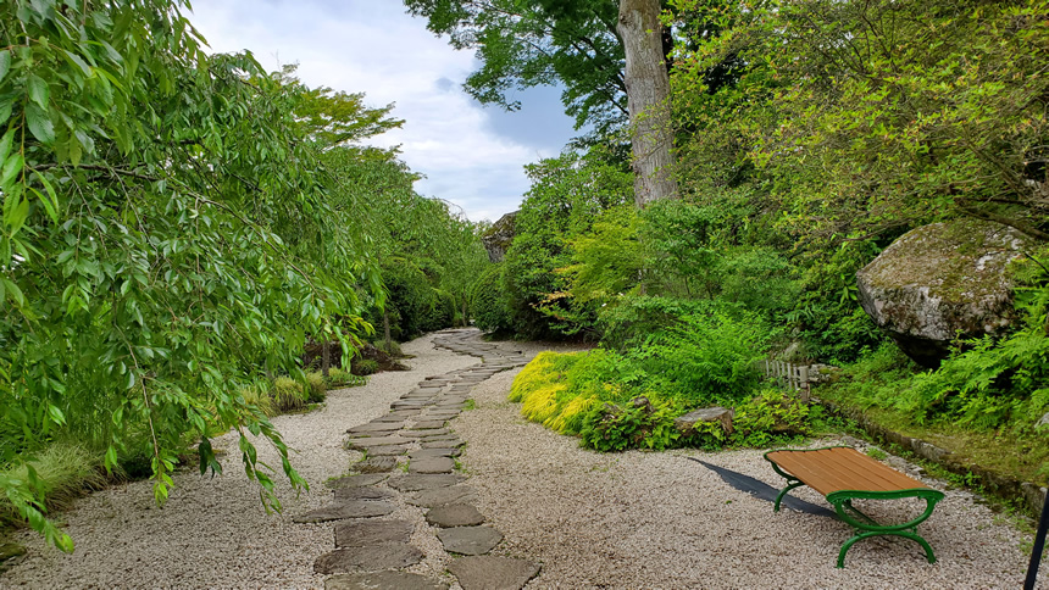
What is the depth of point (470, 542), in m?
3.086
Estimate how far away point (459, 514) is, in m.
3.443
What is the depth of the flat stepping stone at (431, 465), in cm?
455.9
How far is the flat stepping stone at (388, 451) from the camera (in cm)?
505.7
